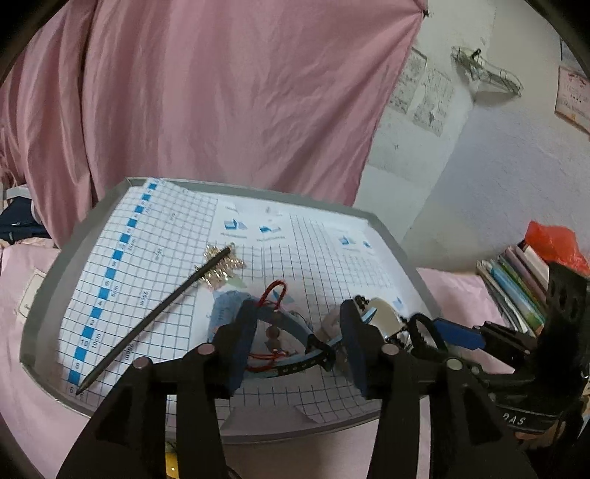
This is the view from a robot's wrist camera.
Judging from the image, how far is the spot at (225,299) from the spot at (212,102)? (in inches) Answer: 23.1 in
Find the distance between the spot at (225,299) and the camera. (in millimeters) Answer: 129 mm
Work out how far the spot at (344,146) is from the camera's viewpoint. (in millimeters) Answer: 654 mm
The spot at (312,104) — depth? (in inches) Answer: 20.9 in
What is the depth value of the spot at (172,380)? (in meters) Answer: 0.063 m
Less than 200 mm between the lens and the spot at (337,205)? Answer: no
